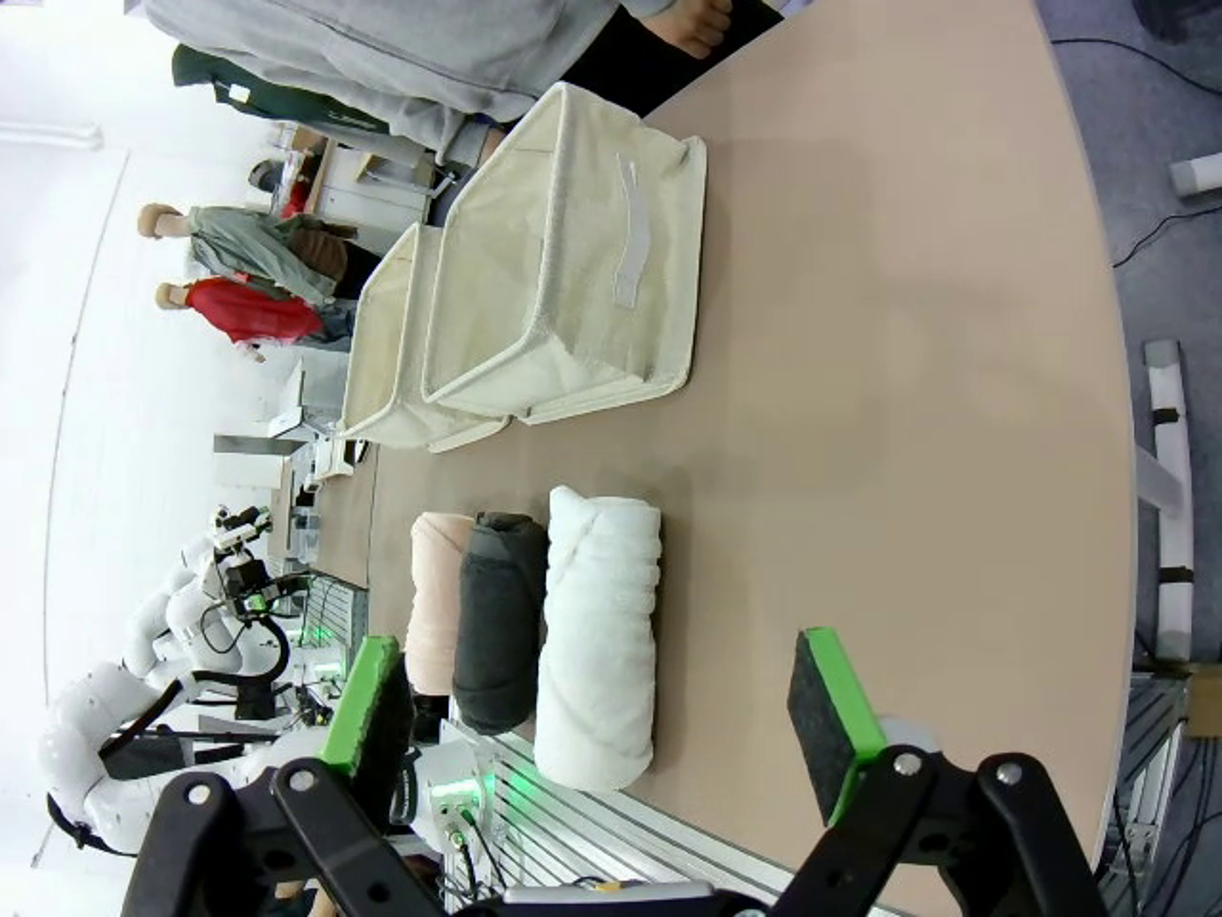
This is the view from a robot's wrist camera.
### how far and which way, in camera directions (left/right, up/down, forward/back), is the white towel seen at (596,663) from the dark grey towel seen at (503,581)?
8.8 cm to the right / 3.1 cm down / 15.5 cm back

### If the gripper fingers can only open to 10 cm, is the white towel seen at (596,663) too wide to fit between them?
No

